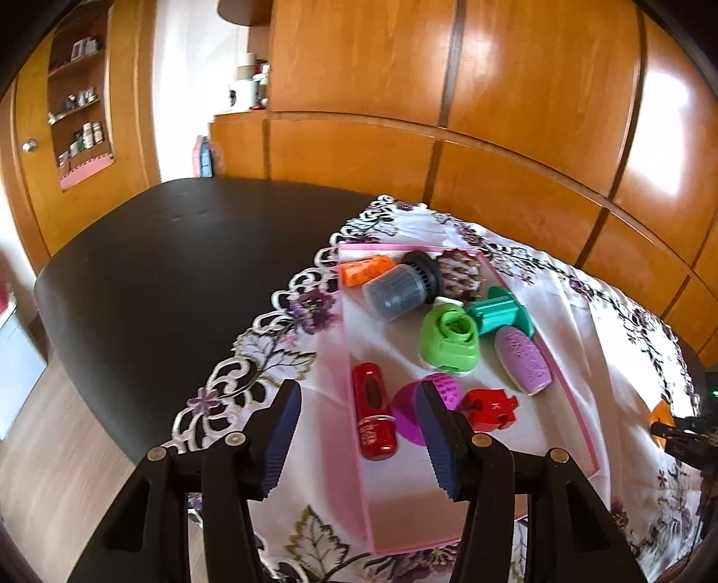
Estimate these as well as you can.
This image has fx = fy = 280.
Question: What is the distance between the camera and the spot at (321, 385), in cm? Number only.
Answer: 21

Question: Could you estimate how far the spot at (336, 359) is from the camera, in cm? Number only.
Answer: 23

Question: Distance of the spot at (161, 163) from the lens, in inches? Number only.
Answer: 48

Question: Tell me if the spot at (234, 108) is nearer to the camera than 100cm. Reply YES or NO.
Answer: YES

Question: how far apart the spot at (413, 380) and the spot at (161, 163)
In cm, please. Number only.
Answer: 191

